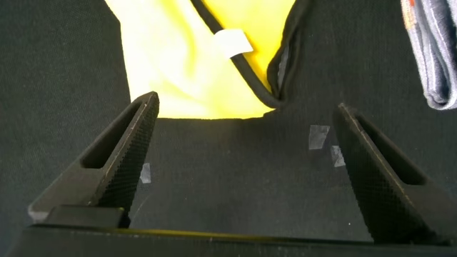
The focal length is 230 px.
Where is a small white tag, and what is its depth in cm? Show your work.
Location: (230, 38)
Edges: (219, 46), (246, 37)
Size in pixels = √((246 − 219)² + (46 − 37)²) = 28 px
True size ≈ 2.3 cm
Distance = focal length × true size ÷ size in pixels = 230 × 2.3 ÷ 28 = 18.9 cm
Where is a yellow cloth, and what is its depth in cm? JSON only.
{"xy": [178, 67], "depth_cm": 18.6}
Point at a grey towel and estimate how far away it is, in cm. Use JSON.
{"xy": [429, 14], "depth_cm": 20.6}
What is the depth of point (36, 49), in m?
0.23
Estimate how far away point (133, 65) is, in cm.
20.3
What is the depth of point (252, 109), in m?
0.18
